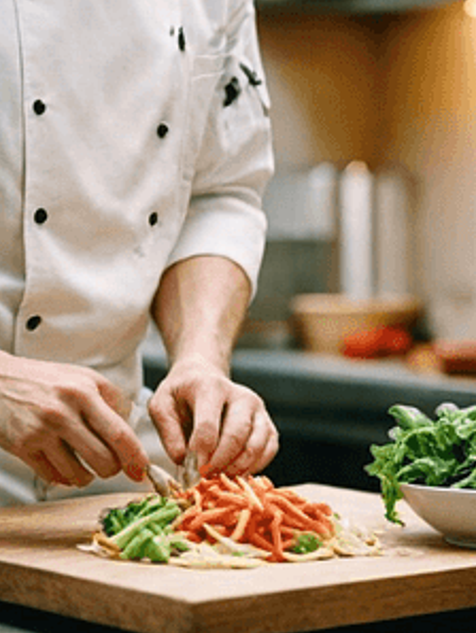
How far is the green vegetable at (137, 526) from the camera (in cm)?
192.6
